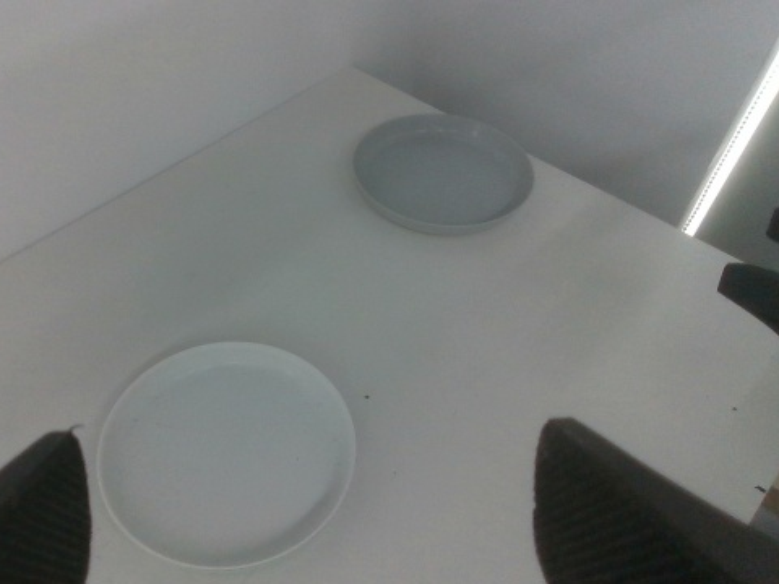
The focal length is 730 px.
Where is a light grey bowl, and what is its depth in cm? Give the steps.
Pixel: (442, 169)
Endpoints: (356, 174), (533, 174)
Apparent span = 533 - 356 = 177 px
Real span ≈ 17.9 cm
Distance from the camera = focal length * real span / apparent span = 730 * 17.9 / 177 = 73.8 cm
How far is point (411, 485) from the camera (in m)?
0.54
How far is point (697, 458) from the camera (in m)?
0.56
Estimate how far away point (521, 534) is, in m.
0.52
